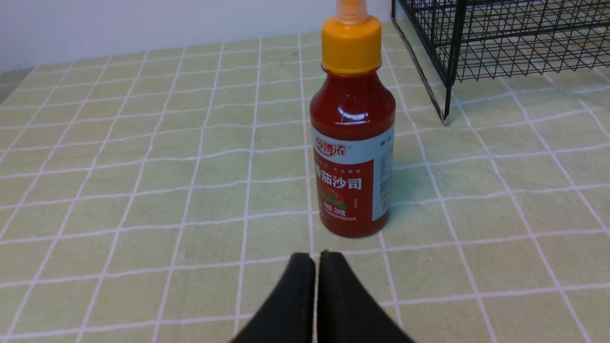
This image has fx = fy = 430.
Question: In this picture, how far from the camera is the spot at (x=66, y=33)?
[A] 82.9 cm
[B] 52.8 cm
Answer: [B]

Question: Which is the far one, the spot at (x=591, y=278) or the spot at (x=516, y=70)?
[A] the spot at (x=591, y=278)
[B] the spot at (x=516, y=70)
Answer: [B]

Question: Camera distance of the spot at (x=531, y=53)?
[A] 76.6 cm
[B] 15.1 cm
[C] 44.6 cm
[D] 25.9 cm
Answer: [C]

